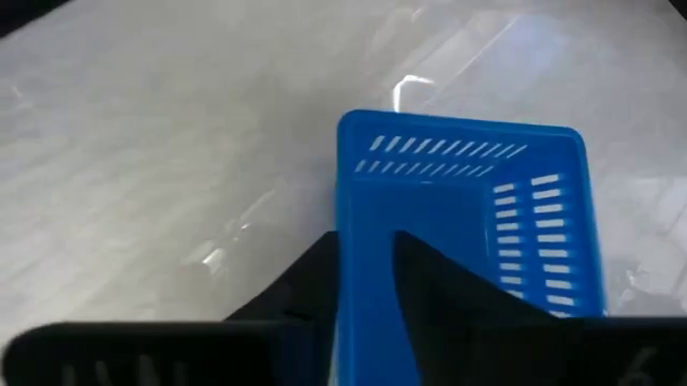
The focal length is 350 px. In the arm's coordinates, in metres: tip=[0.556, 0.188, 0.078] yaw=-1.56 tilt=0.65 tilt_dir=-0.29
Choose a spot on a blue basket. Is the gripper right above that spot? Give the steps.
Blue basket: pixel (476, 183)
Where the gripper would land: (338, 266)
Error right in the picture ≈ 0.063 m
Error up in the picture ≈ 0.038 m
Picture right, in the arm's axes = (cos(yaw), sin(yaw)) = (cos(-1.56), sin(-1.56)) = (0.011, -1.000)
Picture up, in the arm's axes = (-sin(yaw), cos(yaw)) = (1.000, 0.011)
Move = error right × picture right + error up × picture up = 0.063 × (0.011, -1.000) + 0.038 × (1.000, 0.011) = (0.039, -0.063) m
New position = tip + move = (0.556, 0.188) + (0.039, -0.063) = (0.595, 0.125) m
Distance to move = √(0.039² + (-0.063)²) = 0.074 m
Lined up (within 0.02 m)? 0.074 ≥ 0.02, so no
